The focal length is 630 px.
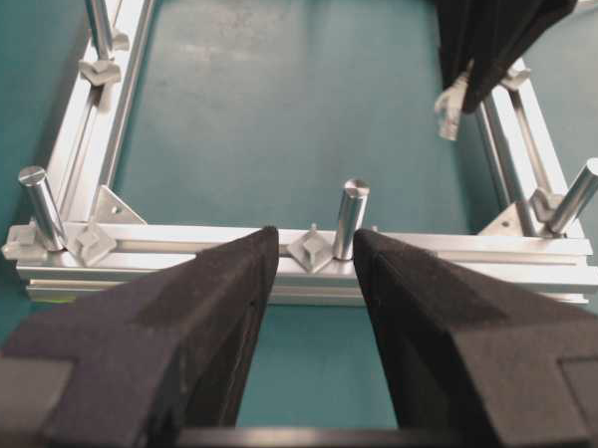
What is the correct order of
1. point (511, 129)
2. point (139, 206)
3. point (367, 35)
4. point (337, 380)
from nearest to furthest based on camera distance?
1. point (337, 380)
2. point (139, 206)
3. point (511, 129)
4. point (367, 35)

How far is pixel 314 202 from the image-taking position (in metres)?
0.39

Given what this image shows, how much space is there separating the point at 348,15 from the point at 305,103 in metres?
0.12

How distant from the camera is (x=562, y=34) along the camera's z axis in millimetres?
526

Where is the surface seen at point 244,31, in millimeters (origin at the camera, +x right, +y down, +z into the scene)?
(-43, -151, 495)

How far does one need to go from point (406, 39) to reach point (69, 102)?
10.28 inches

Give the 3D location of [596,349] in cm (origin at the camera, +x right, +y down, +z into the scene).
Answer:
(3.3, 1.4, 7.1)

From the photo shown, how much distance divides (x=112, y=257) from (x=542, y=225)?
0.787 ft

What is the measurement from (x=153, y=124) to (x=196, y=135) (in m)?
0.03

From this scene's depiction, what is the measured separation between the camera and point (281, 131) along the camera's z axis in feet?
1.41

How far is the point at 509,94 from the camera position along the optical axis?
441mm

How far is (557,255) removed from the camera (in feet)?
1.15

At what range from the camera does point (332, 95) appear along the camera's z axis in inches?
17.98

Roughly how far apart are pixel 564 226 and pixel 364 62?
8.05 inches

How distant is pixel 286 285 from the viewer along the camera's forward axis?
13.35 inches

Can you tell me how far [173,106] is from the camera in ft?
1.43

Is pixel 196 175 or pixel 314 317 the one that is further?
pixel 196 175

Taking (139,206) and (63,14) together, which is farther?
(63,14)

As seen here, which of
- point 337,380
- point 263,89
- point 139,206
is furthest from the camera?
point 263,89

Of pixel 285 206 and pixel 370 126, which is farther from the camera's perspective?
pixel 370 126

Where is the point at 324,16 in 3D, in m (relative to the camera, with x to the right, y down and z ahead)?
(0.021, -0.169, 0.515)

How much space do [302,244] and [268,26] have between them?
23.6cm

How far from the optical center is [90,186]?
0.36m
